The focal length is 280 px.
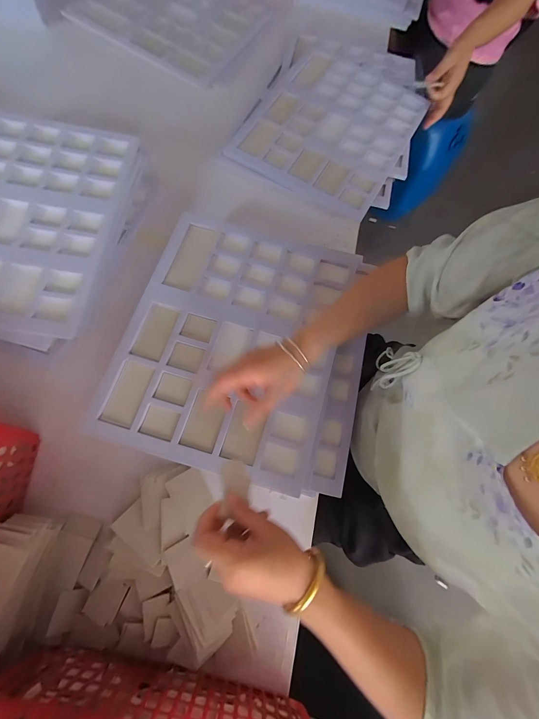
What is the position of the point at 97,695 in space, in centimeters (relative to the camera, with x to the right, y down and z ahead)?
(-19.8, 39.2, 33.0)

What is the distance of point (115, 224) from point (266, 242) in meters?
0.284

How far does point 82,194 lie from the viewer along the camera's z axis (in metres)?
0.541

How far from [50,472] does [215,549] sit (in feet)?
1.285

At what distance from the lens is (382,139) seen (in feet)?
2.128

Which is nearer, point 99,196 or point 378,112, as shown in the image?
point 99,196

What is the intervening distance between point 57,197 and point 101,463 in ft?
1.601

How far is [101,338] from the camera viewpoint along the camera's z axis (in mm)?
545

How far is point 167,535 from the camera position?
0.427 metres

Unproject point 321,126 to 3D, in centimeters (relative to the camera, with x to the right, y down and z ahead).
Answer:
(13.0, -55.3, 66.9)

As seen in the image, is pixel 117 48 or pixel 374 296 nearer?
pixel 374 296

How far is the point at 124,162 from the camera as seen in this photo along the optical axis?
1.828ft

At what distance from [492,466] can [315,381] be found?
0.262 m

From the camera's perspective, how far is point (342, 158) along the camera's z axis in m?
0.639

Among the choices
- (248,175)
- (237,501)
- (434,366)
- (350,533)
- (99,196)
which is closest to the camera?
(434,366)

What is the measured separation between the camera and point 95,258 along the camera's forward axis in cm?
52.1

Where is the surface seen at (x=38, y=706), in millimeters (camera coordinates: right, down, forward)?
(-235, 358, 295)

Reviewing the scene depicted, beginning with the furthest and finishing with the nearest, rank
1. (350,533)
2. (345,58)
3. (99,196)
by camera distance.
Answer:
(345,58), (99,196), (350,533)

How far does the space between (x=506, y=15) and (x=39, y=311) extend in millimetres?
1137

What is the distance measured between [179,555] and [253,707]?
0.205 meters

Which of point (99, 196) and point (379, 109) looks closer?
point (99, 196)

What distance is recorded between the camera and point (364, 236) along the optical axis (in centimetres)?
160.6

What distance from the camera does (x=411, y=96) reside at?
68.7cm
